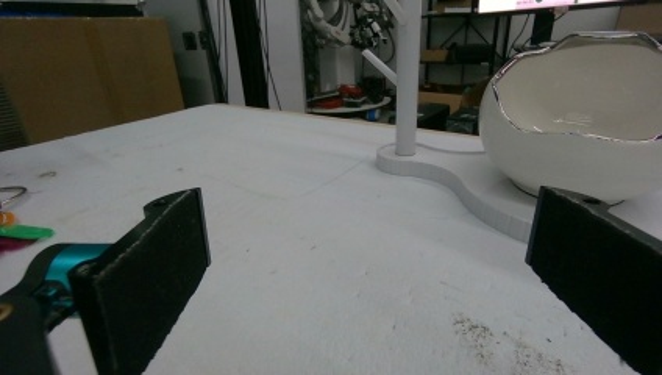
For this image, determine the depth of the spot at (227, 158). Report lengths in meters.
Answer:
That's 0.40 metres.
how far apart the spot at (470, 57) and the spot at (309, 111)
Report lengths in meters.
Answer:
roughly 1.39 metres
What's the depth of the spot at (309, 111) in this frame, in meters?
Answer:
The camera is 2.85 metres from the spot at (309, 111).
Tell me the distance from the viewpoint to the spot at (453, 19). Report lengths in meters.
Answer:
About 2.95 metres.
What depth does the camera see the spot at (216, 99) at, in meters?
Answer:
2.15 metres.
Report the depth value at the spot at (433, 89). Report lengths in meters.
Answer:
2.76 metres.
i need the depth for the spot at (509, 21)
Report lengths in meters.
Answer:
Roughly 2.67 metres.
